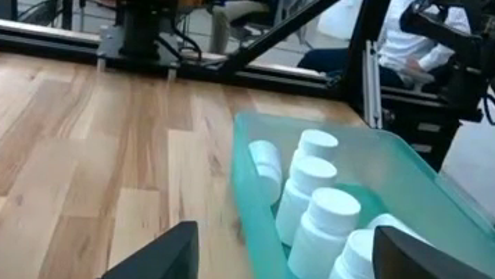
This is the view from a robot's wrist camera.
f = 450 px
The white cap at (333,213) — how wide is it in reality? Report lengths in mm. 34 mm
